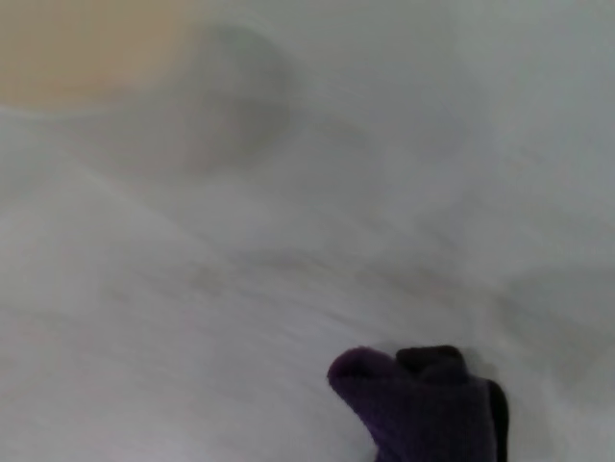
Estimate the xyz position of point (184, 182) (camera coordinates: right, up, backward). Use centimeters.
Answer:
(-5.1, 2.0, -23.0)

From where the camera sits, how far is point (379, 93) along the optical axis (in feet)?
0.764

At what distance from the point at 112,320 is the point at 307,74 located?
122mm

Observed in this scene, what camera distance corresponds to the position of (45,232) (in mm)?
234

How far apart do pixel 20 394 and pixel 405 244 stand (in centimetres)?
15.4

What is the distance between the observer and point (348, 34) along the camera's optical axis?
23.9 centimetres

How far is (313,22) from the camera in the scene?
0.781ft

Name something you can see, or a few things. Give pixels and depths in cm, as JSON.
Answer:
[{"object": "tabletop", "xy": [287, 317], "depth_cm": 21.7}]

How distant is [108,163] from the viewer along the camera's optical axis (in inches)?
9.22

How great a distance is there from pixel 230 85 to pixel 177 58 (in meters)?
0.024

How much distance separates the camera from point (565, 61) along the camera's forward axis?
232mm

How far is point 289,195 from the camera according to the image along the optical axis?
0.226 metres

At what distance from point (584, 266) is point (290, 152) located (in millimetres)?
118

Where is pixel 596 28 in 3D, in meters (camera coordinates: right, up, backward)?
(0.113, 0.081, -0.234)

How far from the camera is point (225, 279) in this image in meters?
0.221
